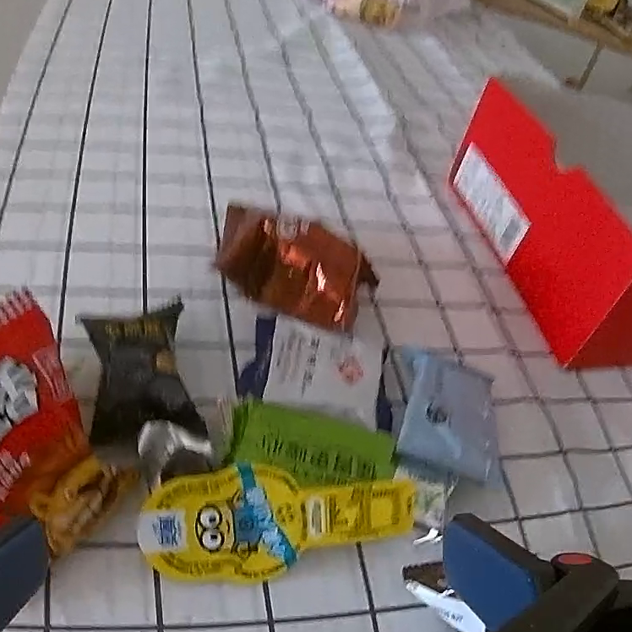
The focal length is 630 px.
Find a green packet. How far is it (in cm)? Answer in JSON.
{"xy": [317, 449], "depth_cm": 29.0}
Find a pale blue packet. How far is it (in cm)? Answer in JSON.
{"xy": [448, 430], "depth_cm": 30.5}
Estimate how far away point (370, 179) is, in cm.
47.5
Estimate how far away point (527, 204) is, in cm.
40.0
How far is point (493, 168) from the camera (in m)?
0.432
